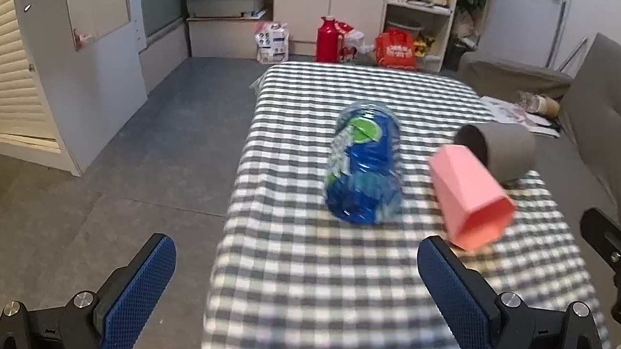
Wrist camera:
> Someone behind the camera is looking at the blue plastic bottle seen at column 364, row 168. Which way should they turn their head to see the grey cylindrical cup seen at column 496, row 148, left or right?
Right.
> Suppose the left side of the image were blacked out. Would the pink hexagonal cup seen at column 469, row 201 be hidden?
No.
> Suppose the picture is mirrored top-to-bottom. Is the blue plastic bottle seen at column 364, row 168 then to the right or left of the pink hexagonal cup seen at column 469, row 201?
Left.
> If you spun the picture half a turn, which of the pink hexagonal cup seen at column 469, row 201 or the grey cylindrical cup seen at column 496, row 148 would sit higher in the frame?
The pink hexagonal cup.
